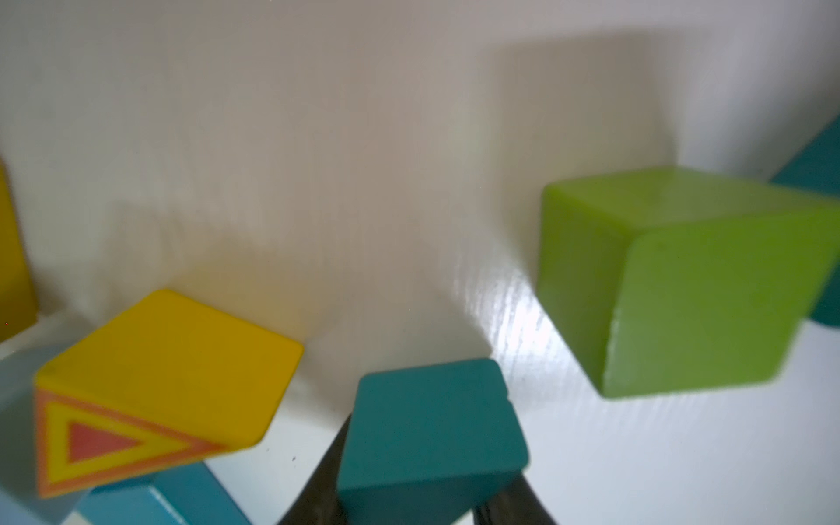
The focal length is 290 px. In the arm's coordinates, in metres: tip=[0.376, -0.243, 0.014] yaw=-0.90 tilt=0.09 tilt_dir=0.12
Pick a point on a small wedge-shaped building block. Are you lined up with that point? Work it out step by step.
Small wedge-shaped building block: at (432, 422)
Going straight down, the gripper lands at: (419, 424)
Error right in the image ≈ 0.002 m
Error up in the image ≈ 0.023 m
Image right, in the arm's axes = (cos(yaw), sin(yaw)) = (cos(-0.90), sin(-0.90)) = (0.622, -0.783)
Image up, in the arm's axes = (-sin(yaw), cos(yaw)) = (0.783, 0.622)
Move = error right × image right + error up × image up = 0.002 × (0.622, -0.783) + 0.023 × (0.783, 0.622) = (0.019, 0.013) m
New position = tip + move = (0.376, -0.243) + (0.019, 0.013) = (0.395, -0.230) m
Length of the move = √(0.019² + 0.013²) = 0.023 m
Lined up (within 0.02 m)? 0.023 ≥ 0.02, so no
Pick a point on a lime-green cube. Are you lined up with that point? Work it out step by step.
Lime-green cube: at (681, 282)
Going straight down, the gripper lands at: (419, 424)
Error right in the image ≈ 0.037 m
Error up in the image ≈ 0.064 m
Image right, in the arm's axes = (cos(yaw), sin(yaw)) = (cos(-0.90), sin(-0.90)) = (0.622, -0.783)
Image up, in the arm's axes = (-sin(yaw), cos(yaw)) = (0.783, 0.622)
Move = error right × image right + error up × image up = 0.037 × (0.622, -0.783) + 0.064 × (0.783, 0.622) = (0.073, 0.011) m
New position = tip + move = (0.376, -0.243) + (0.073, 0.011) = (0.449, -0.232) m
Length of the move = √(0.073² + 0.011²) = 0.074 m
Lined up (within 0.02 m)? 0.074 ≥ 0.02, so no
